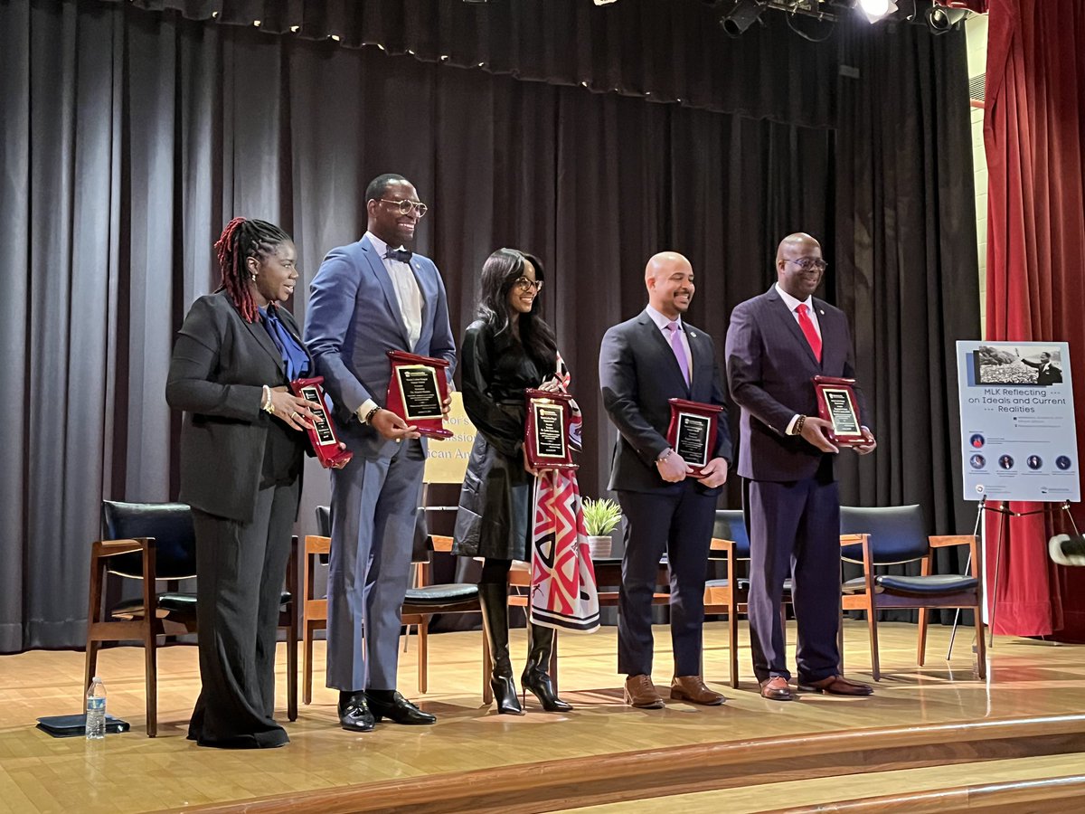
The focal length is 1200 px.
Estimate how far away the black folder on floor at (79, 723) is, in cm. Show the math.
Endpoints: (37, 728), (126, 722)
Actual span ≈ 27.2 cm
Span in the image = √((126 − 37)² + (728 − 722)²) = 89 px
Depth = focal length × actual span ÷ span in the image = 1200 × 27.2 ÷ 89 = 366.7 cm
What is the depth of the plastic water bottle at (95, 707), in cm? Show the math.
Endpoints: (96, 676), (95, 739)
Actual span ≈ 18.9 cm
Span in the image = √((96 − 95)² + (739 − 676)²) = 63 px
Depth = focal length × actual span ÷ span in the image = 1200 × 18.9 ÷ 63 = 360.0 cm
